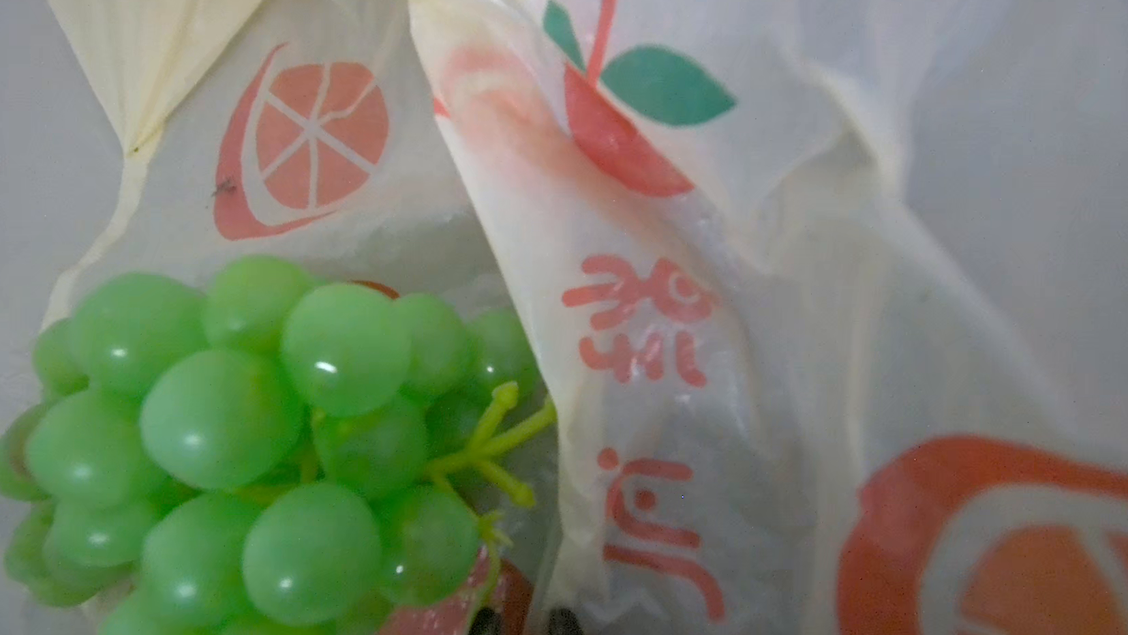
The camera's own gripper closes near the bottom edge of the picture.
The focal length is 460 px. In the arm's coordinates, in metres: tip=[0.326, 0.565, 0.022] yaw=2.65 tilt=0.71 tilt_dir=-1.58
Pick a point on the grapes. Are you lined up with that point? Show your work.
Grapes: pixel (219, 468)
Going straight down, the gripper lands at: (526, 624)
Offset right in the image ≈ -0.040 m
Offset up in the image ≈ 0.032 m
Image right, in the arm's axes = (cos(yaw), sin(yaw)) = (cos(2.65), sin(2.65)) = (-0.882, 0.472)
Image up, in the arm's axes = (-sin(yaw), cos(yaw)) = (-0.472, -0.882)
Move = offset right × image right + offset up × image up = -0.040 × (-0.882, 0.472) + 0.032 × (-0.472, -0.882) = (0.020, -0.047) m
New position = tip + move = (0.326, 0.565) + (0.020, -0.047) = (0.346, 0.518) m
Distance to move = √(0.020² + (-0.047)²) = 0.051 m
Lined up (within 0.02 m)? 0.051 ≥ 0.02, so no
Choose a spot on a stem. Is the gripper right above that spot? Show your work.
Stem: pixel (488, 447)
Going straight down, the gripper lands at: (526, 624)
Offset right in the image ≈ -0.007 m
Offset up in the image ≈ 0.035 m
Image right, in the arm's axes = (cos(yaw), sin(yaw)) = (cos(2.65), sin(2.65)) = (-0.882, 0.472)
Image up, in the arm's axes = (-sin(yaw), cos(yaw)) = (-0.472, -0.882)
Move = offset right × image right + offset up × image up = -0.007 × (-0.882, 0.472) + 0.035 × (-0.472, -0.882) = (-0.010, -0.034) m
New position = tip + move = (0.326, 0.565) + (-0.010, -0.034) = (0.316, 0.531) m
Distance to move = √((-0.010)² + (-0.034)²) = 0.035 m
Lined up (within 0.02 m)? 0.035 ≥ 0.02, so no
